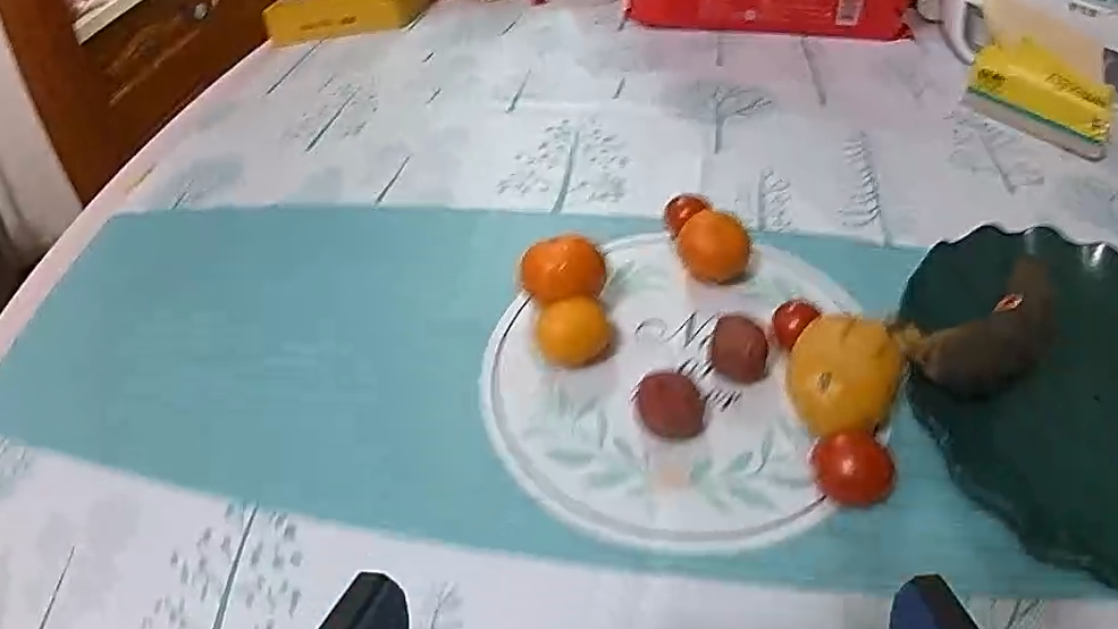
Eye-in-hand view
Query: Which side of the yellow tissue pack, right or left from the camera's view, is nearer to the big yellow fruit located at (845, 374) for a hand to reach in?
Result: left
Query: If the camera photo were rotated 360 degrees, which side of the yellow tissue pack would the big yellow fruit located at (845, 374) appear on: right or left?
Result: left
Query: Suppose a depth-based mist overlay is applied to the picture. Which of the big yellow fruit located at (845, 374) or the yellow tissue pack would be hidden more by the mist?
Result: the yellow tissue pack
